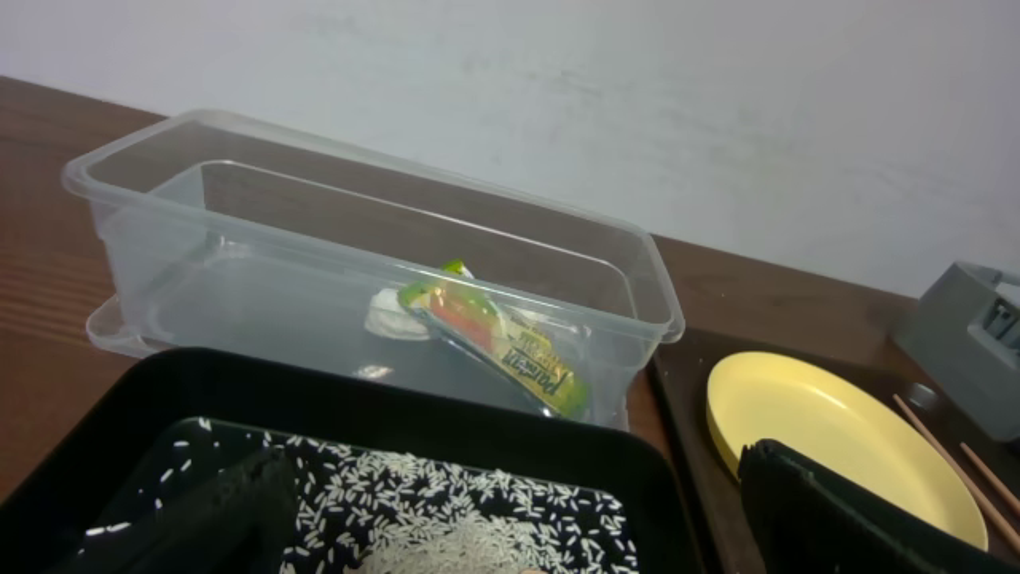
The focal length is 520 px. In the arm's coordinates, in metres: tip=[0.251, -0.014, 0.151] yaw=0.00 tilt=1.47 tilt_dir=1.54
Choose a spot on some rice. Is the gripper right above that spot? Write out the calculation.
Rice: pixel (462, 495)
Spot straight below the gripper: below the picture
Gap right in the picture ≈ 0.019 m
Gap up in the picture ≈ 0.107 m
Picture right, in the arm's axes = (cos(yaw), sin(yaw)) = (cos(0.00), sin(0.00)) = (1.000, 0.000)
Picture up, in the arm's axes = (-sin(yaw), cos(yaw)) = (0.000, 1.000)
Move = gap right * picture right + gap up * picture up = 0.019 * (1.000, 0.000) + 0.107 * (0.000, 1.000) = (0.019, 0.107) m
Target = tip + move = (0.251, -0.014) + (0.019, 0.107) = (0.270, 0.093) m
Distance to move = sqrt(0.019^2 + 0.107^2) = 0.109 m
Lined up (within 0.02 m)? 0.109 >= 0.02, so no
